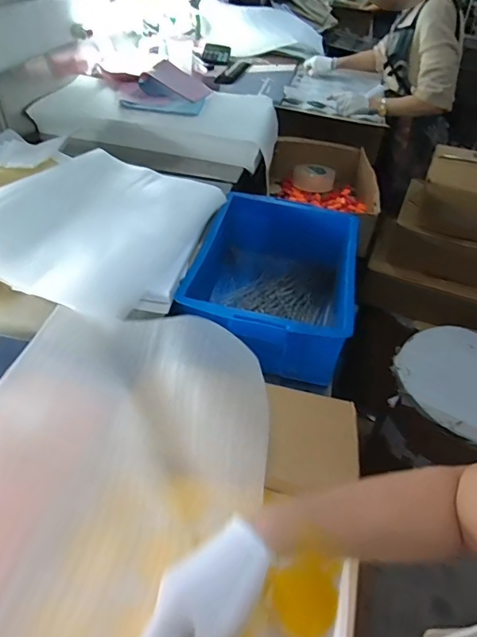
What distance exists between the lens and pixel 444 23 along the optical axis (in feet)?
4.228

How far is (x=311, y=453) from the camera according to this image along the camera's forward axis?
57.5 cm

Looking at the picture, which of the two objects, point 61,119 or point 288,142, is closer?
point 61,119

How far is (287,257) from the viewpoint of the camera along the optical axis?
107.4cm

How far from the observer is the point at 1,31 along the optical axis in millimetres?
1098

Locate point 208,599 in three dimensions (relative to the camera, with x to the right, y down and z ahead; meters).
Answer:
(-0.022, 0.208, 0.346)

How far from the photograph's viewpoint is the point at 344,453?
0.582m

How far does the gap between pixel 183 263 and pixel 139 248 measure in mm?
81

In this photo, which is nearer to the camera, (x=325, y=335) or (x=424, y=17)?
(x=325, y=335)

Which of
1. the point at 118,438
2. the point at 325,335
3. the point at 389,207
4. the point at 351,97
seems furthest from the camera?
the point at 389,207

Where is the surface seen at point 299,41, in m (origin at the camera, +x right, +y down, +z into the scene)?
(0.270, -1.228, 1.977)

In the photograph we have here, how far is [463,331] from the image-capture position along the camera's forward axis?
1222 millimetres

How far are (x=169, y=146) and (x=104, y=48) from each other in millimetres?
661

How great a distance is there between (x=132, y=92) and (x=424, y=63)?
906 mm

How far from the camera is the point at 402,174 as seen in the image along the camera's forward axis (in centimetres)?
164.2

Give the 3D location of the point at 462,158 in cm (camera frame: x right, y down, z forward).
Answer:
(63.5, -45.3, 126.2)

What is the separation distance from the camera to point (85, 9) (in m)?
1.366

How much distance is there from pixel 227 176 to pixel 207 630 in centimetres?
109.3

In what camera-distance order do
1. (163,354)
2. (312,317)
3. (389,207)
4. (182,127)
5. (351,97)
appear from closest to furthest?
1. (163,354)
2. (312,317)
3. (182,127)
4. (351,97)
5. (389,207)

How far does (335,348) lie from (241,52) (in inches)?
69.65

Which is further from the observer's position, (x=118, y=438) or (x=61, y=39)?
(x=61, y=39)

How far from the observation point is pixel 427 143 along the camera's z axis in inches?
62.12

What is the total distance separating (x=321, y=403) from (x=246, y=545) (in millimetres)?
317
